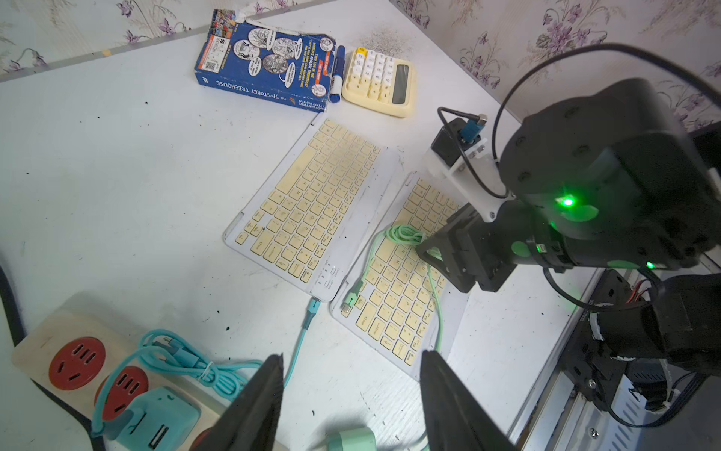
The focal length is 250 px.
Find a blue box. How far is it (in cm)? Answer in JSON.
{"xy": [256, 60], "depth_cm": 39.6}
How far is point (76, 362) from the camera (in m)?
0.212
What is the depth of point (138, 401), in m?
0.175
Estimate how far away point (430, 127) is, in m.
0.456
